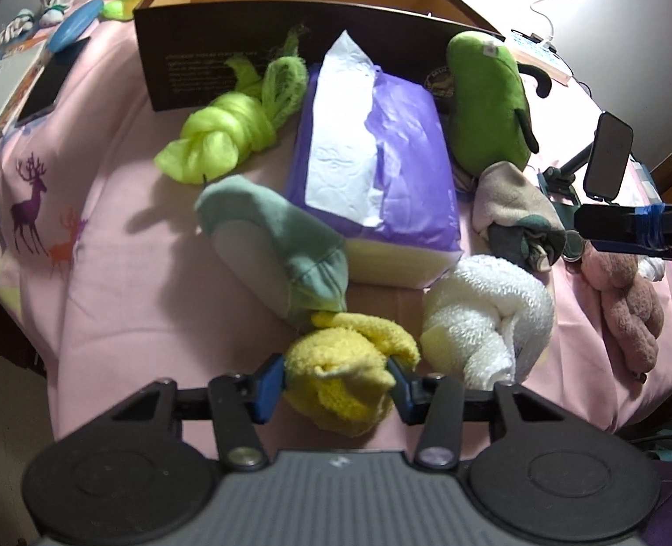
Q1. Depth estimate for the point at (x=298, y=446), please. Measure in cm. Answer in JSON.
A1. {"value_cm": 16.4}

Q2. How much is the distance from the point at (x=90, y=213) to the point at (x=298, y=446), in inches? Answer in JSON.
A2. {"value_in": 9.0}

